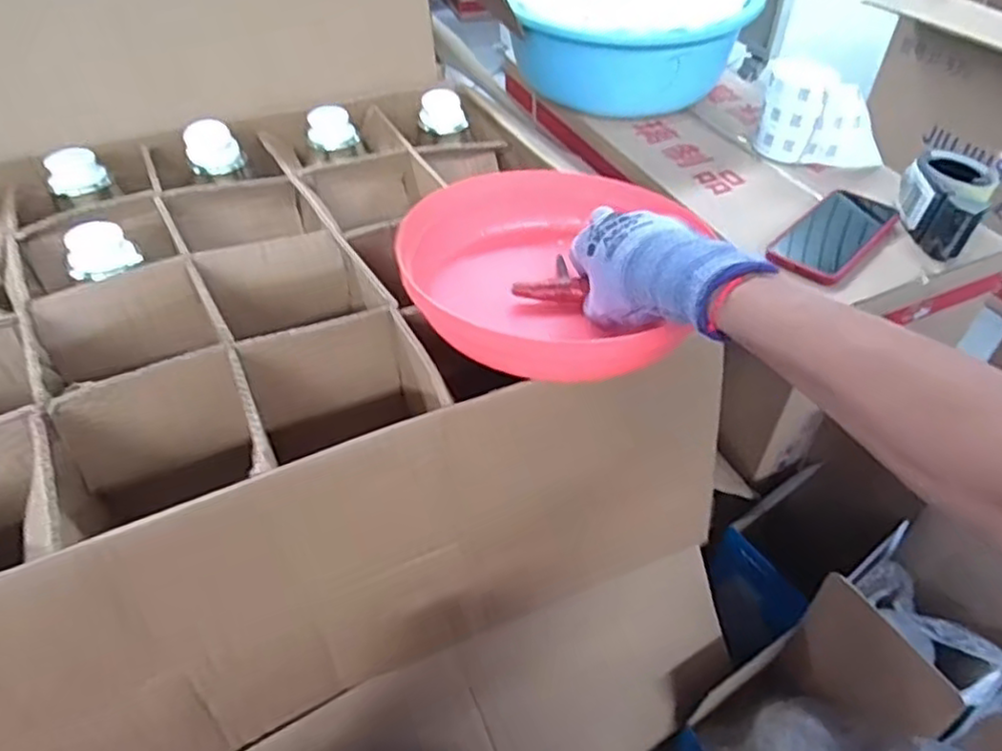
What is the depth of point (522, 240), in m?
0.500
